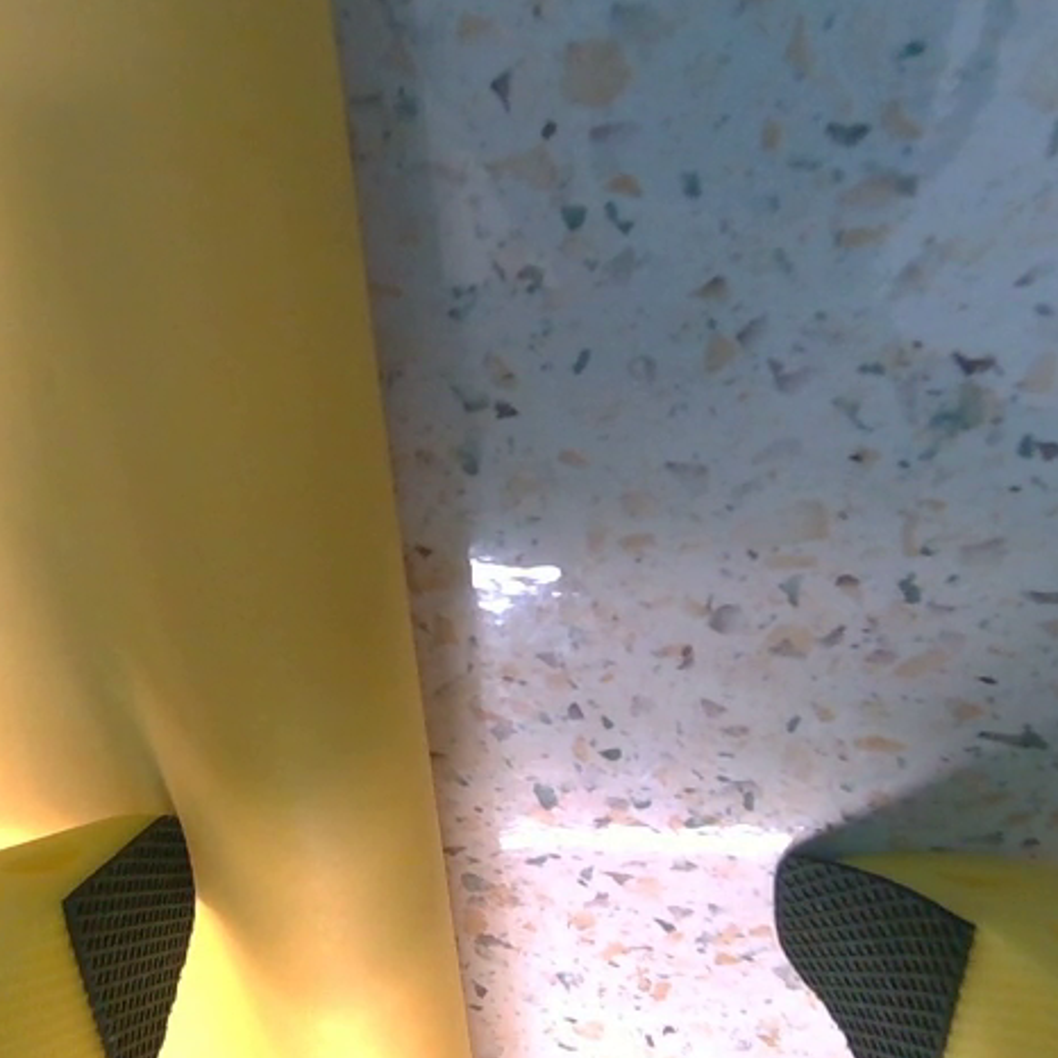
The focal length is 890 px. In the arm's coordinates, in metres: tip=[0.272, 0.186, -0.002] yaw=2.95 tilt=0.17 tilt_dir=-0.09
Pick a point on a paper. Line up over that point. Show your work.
Paper: pixel (64, 430)
Going straight down, the gripper lands at: (511, 859)
Gap right in the image ≈ -0.037 m
Gap up in the image ≈ 0.048 m
Image right, in the arm's axes = (cos(yaw), sin(yaw)) = (cos(2.95), sin(2.95)) = (-0.982, 0.190)
Image up, in the arm's axes = (-sin(yaw), cos(yaw)) = (-0.190, -0.982)
Move = gap right × image right + gap up × image up = -0.037 × (-0.982, 0.190) + 0.048 × (-0.190, -0.982) = (0.027, -0.054) m
Target = tip + move = (0.272, 0.186) + (0.027, -0.054) = (0.299, 0.132) m
Length of the move = √(0.027² + (-0.054)²) = 0.060 m
Lined up already (within 0.02 m)? 0.060 ≥ 0.02, so no
